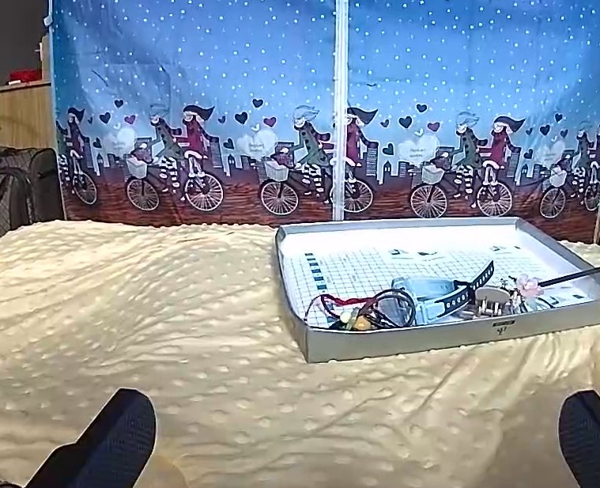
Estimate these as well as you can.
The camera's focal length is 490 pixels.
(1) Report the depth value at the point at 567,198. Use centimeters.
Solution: 119.0 cm
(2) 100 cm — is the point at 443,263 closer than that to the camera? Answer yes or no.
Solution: yes
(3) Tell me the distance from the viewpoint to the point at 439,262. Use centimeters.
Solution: 59.0 cm
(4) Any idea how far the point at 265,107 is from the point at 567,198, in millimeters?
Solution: 839 mm
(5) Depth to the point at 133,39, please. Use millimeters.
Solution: 1074 mm
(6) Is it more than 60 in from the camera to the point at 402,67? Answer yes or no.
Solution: no
